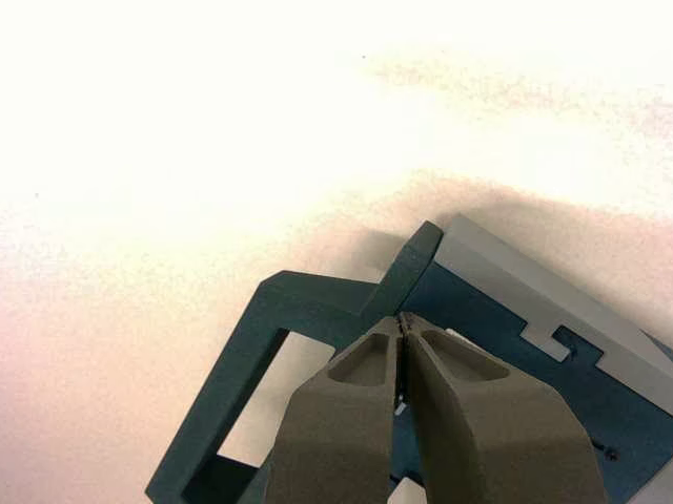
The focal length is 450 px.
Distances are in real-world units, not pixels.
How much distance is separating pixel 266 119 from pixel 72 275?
0.566 feet

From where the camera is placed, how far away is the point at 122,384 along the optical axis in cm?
31.3

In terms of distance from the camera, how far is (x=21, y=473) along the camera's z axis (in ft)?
1.163

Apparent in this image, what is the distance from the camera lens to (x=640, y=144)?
0.200m

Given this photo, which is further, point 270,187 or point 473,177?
point 270,187

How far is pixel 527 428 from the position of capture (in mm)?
70

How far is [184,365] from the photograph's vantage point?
0.296 metres

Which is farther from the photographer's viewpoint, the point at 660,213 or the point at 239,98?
the point at 239,98

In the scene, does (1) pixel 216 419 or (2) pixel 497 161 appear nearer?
(1) pixel 216 419

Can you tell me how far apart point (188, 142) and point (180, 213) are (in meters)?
0.043

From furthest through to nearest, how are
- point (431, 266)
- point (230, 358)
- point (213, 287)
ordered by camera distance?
1. point (213, 287)
2. point (230, 358)
3. point (431, 266)

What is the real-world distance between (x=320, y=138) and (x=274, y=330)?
0.388ft

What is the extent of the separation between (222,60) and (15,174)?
16.7 cm

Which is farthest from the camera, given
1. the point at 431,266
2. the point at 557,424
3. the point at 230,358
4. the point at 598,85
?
the point at 598,85

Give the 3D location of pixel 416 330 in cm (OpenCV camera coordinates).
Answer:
(2.2, 2.1, 11.9)

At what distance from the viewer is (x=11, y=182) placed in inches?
12.29

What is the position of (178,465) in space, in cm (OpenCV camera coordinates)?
(-6.7, 9.2, 19.7)

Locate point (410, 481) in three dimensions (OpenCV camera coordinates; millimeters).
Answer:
(27, 85, 163)

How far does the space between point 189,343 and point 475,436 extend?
0.252m

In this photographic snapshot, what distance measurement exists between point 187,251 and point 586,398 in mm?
228

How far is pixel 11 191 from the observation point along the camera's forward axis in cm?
31.4

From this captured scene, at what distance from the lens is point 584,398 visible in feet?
0.474

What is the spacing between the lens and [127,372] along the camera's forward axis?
0.310 meters
